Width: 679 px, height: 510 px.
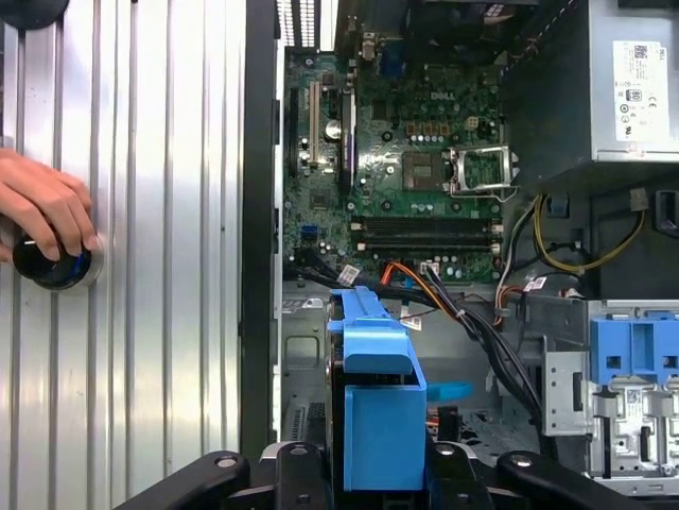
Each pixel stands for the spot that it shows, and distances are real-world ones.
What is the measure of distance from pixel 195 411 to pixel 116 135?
1.024ft

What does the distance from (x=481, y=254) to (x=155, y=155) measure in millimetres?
369

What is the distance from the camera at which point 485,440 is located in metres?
0.395

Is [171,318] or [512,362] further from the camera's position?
[171,318]

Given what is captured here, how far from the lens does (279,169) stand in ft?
0.965

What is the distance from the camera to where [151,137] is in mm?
458

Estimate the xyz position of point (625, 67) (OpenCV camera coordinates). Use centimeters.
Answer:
(22.1, -14.7, 31.9)

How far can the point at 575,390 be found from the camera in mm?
304

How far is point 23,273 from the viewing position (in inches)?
15.57

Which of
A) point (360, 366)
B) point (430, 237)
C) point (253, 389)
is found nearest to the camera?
point (360, 366)

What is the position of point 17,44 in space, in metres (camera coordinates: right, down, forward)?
(-0.351, -0.237, 0.458)

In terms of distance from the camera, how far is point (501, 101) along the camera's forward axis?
0.463 m

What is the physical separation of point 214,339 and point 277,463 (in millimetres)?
364

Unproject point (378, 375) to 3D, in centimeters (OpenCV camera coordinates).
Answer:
(1.1, 3.1, 11.4)

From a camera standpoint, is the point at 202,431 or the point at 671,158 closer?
the point at 671,158

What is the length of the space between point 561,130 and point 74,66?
1.644 feet

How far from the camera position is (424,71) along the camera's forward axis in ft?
1.499

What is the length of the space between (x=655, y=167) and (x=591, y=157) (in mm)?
62

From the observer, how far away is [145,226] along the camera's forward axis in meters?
0.453

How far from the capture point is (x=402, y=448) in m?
0.108

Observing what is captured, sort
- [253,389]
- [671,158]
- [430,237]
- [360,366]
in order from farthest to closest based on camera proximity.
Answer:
[430,237], [671,158], [253,389], [360,366]

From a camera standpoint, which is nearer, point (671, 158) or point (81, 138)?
point (671, 158)

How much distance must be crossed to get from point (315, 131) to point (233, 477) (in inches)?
14.99
